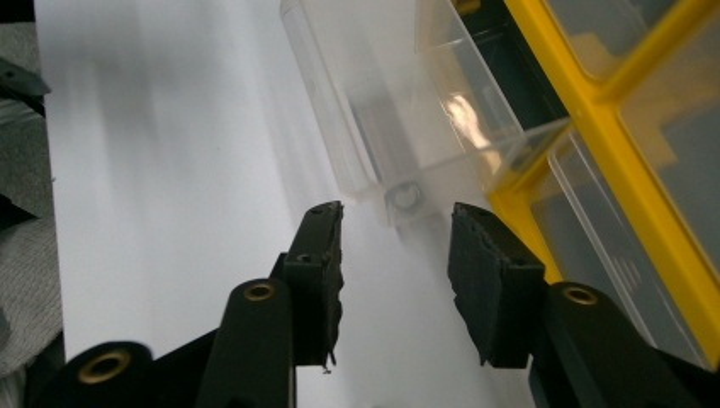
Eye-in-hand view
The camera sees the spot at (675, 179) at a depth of 12 centimeters.
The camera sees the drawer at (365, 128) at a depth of 27 centimeters.
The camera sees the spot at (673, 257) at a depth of 12 centimeters.
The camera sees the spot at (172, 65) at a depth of 31 centimeters.
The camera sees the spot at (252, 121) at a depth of 28 centimeters.
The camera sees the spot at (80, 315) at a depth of 25 centimeters.
